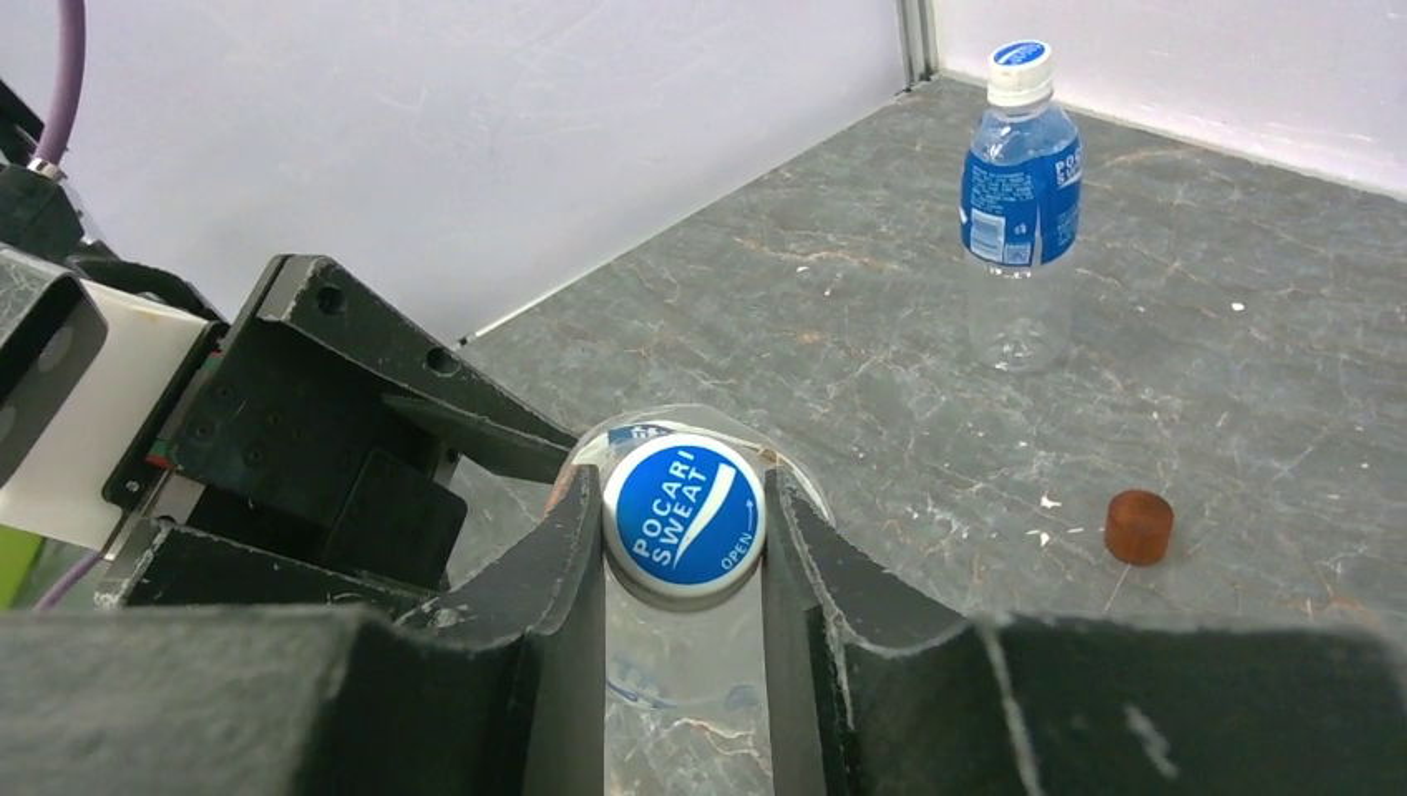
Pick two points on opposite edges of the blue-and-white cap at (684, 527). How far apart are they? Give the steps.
Actual size: about 2.9 cm
Edges: (684, 431), (684, 597)
Size in pixels = 597 - 431 = 166 px
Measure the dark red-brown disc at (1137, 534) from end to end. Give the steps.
Actual size: about 4.0 cm
Edges: (1132, 564), (1145, 489)
Size in pixels = sqrt((1145 - 1132)^2 + (564 - 489)^2) = 76 px
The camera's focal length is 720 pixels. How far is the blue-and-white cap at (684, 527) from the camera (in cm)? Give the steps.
Distance from the camera = focal length * actual size / size in pixels = 720 * 2.9 / 166 = 12.6 cm
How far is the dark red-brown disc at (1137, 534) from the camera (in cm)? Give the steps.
Distance from the camera = focal length * actual size / size in pixels = 720 * 4.0 / 76 = 37.9 cm
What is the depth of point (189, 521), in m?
0.170
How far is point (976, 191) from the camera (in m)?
0.401
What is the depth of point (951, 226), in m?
0.623
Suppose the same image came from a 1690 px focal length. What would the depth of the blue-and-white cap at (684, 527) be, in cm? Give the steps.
Distance from the camera = focal length * actual size / size in pixels = 1690 * 2.9 / 166 = 29.5 cm
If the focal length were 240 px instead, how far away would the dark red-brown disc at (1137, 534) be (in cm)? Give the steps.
Distance from the camera = focal length * actual size / size in pixels = 240 * 4.0 / 76 = 12.6 cm
